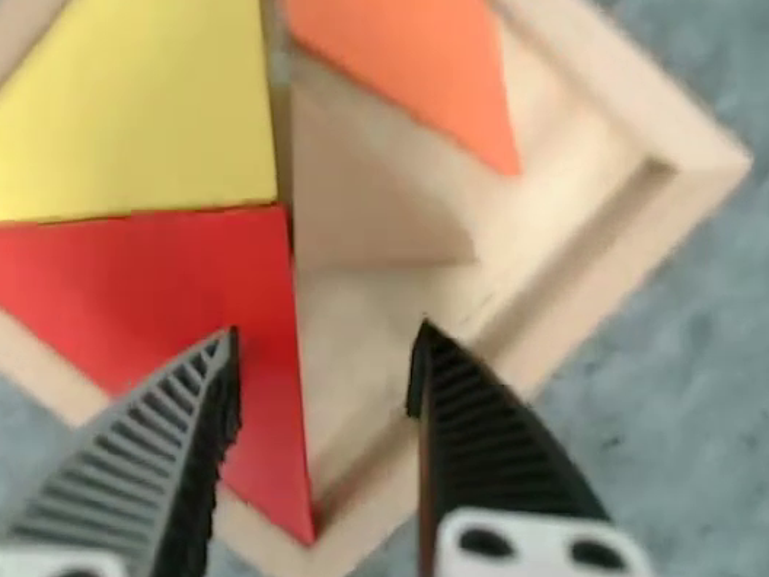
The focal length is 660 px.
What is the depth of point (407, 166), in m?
0.13
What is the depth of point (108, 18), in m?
0.12
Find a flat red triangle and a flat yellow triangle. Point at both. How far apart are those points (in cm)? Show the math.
Flat red triangle: pixel (144, 280), depth: about 12.4 cm
Flat yellow triangle: pixel (130, 99), depth: about 11.8 cm
Gap in the image plane: about 3.3 cm
Depth gap = 12.4 - 11.8 = 0.6 cm
Distance = sqrt(gap in the image plane^2 + depth gap^2) = sqrt(3.3^2 + 0.6^2) = 3.4 cm
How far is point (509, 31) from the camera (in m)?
0.12
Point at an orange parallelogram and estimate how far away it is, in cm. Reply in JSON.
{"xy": [398, 18], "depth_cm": 11.6}
